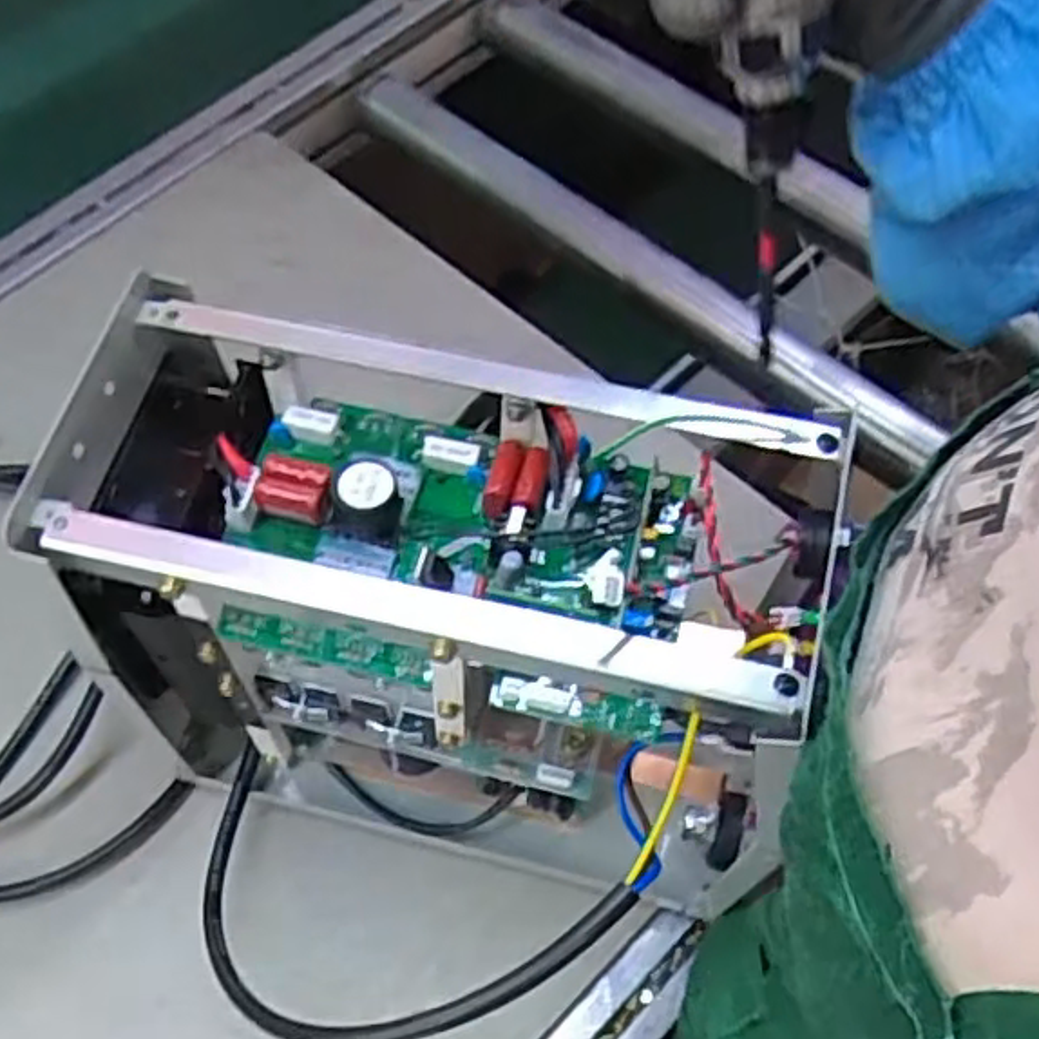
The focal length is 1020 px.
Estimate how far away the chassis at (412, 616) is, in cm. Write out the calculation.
Edges: (7, 516), (807, 690)
Real size: about 37.2 cm
Apparent size = sqrt((807 - 7)^2 + (690 - 516)^2) = 819 px
Distance = focal length * real size / apparent size = 1020 * 37.2 / 819 = 46.3 cm
